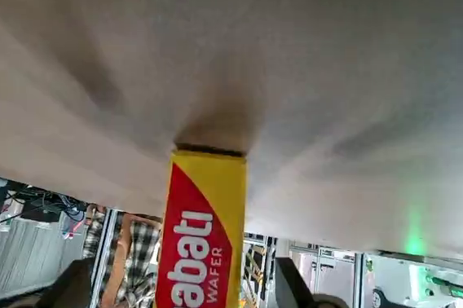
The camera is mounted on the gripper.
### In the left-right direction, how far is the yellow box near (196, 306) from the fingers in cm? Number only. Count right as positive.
0.6

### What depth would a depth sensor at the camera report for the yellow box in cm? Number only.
12.5

